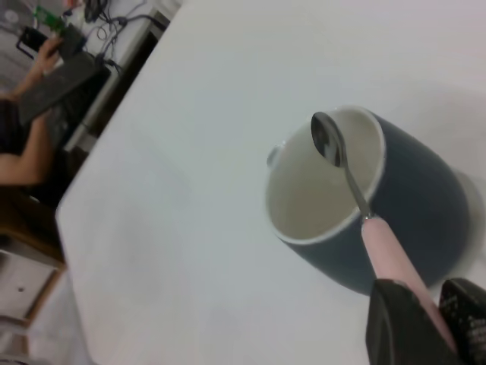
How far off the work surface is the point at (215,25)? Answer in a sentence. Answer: It's 0.0 centimeters up.
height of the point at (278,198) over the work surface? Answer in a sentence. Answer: It's 8.9 centimeters up.
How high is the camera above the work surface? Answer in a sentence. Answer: The camera is at 25.3 centimeters.
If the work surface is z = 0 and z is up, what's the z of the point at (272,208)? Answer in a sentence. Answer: It's 9.0 centimeters up.
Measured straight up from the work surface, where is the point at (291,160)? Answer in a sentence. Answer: It's 8.8 centimeters up.
